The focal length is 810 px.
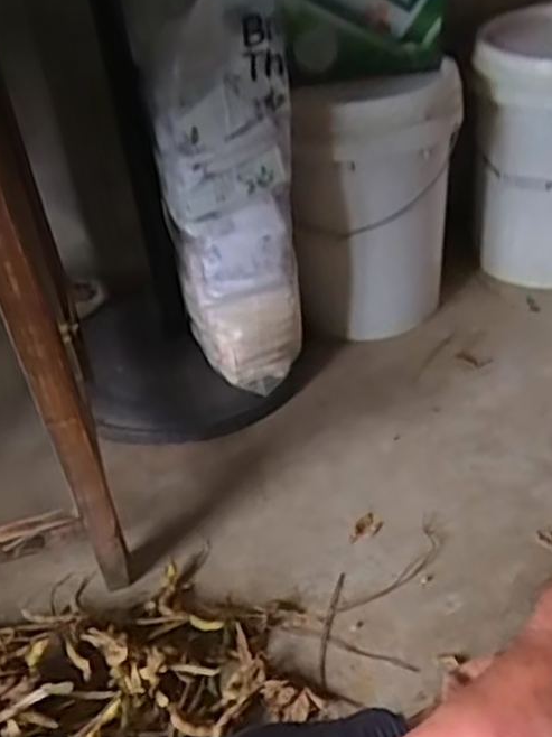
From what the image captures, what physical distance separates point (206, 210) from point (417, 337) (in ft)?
1.442

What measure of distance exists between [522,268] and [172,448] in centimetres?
69.2

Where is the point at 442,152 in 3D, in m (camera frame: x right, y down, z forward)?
(0.246, -0.312, 1.225)

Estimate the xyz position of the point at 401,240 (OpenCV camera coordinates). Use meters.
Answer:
(0.194, -0.193, 1.271)

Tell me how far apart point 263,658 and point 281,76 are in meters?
0.693

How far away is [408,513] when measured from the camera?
3.352 ft

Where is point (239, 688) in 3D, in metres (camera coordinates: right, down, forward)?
(-0.039, 0.334, 0.813)

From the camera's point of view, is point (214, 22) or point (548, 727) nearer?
point (548, 727)

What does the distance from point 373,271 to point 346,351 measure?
13.8 cm

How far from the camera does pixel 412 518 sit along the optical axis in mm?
1016

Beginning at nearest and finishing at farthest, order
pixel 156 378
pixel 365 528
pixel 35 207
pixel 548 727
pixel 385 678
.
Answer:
1. pixel 548 727
2. pixel 385 678
3. pixel 35 207
4. pixel 365 528
5. pixel 156 378

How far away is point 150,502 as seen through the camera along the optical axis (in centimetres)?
108.9

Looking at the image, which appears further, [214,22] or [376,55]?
[376,55]

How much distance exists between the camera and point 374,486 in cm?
107.6

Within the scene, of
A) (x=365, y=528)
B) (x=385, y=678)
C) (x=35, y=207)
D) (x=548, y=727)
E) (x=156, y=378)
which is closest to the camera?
(x=548, y=727)

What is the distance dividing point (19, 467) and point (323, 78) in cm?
72.4

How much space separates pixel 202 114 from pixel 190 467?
18.21 inches

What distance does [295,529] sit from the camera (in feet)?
3.394

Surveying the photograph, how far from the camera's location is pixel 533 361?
1.290 m

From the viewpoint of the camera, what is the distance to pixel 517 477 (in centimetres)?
106.6

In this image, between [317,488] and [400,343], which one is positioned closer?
[317,488]

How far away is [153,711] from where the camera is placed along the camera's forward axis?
2.673ft

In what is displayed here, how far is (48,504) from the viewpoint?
1.202 meters
